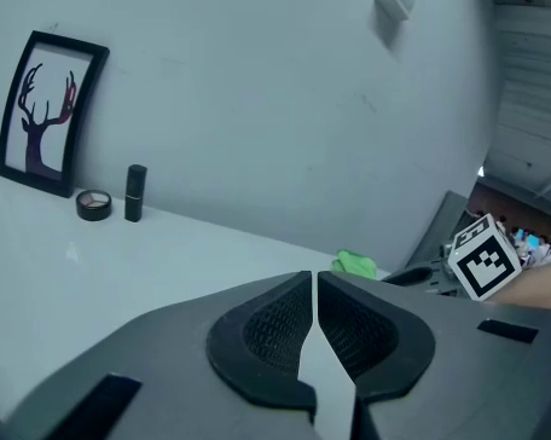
Find the cloth. Give the pixel, then the depth in cm.
Answer: <354, 266>, 27 centimeters
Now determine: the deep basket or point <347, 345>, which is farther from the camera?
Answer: no deep basket in this image
